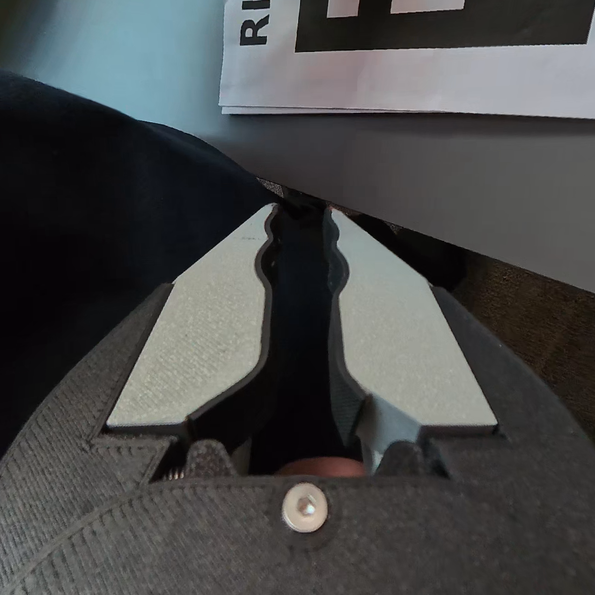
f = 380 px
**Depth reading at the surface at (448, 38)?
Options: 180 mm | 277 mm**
180 mm

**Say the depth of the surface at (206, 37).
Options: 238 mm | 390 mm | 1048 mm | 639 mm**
238 mm

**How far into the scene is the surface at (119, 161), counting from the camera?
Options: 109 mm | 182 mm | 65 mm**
182 mm

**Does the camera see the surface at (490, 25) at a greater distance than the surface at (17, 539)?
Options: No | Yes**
Yes

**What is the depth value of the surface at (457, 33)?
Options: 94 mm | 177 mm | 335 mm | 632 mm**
177 mm

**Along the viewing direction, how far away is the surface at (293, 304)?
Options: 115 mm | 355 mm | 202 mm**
202 mm

